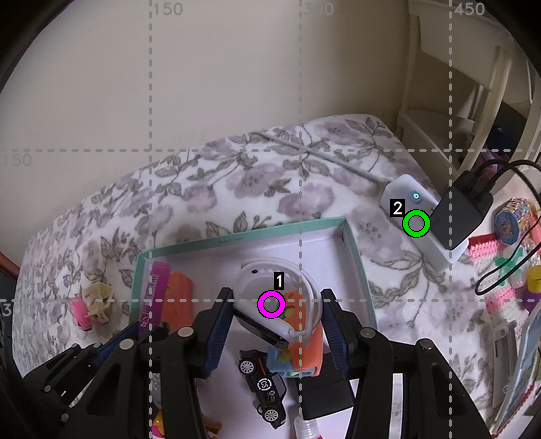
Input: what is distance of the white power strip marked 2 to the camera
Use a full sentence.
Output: The white power strip marked 2 is at a depth of 18.1 cm.
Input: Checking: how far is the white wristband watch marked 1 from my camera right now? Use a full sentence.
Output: The white wristband watch marked 1 has a depth from the camera of 18.8 cm.
